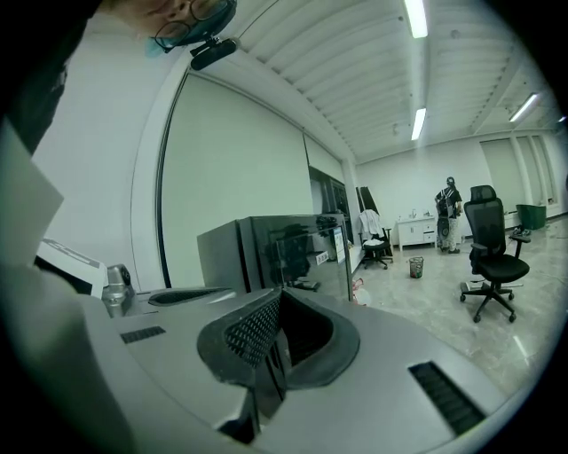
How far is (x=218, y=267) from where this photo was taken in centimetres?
30.3

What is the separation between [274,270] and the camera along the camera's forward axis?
0.678 feet

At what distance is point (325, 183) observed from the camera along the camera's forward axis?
2578 mm

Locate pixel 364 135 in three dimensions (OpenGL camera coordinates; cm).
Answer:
(184.2, 208.0, -250.4)

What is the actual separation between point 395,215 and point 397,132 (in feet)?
6.851

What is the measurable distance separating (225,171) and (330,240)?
944mm

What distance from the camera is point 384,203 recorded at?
3206 mm

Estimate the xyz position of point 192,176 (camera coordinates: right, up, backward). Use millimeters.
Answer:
(-612, 321, -752)

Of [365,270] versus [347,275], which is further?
[365,270]

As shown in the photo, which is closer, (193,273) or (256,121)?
(193,273)

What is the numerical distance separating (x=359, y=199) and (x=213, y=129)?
3.262 m

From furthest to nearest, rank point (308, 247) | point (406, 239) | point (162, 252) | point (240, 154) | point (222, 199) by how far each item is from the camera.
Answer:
point (406, 239), point (240, 154), point (222, 199), point (162, 252), point (308, 247)

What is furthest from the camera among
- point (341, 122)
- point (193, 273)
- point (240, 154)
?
point (341, 122)

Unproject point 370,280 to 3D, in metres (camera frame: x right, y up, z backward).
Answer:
(1.321, -0.868, -1.777)

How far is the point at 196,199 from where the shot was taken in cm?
77.1

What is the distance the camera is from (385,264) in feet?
6.734

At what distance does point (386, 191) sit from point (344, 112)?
245.0 cm

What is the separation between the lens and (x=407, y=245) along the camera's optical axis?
2590 millimetres

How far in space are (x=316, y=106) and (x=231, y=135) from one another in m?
1.694

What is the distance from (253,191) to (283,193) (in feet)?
1.319

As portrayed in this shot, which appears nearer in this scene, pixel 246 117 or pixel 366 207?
pixel 246 117

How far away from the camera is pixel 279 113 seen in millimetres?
1496

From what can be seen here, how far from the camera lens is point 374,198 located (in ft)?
11.092
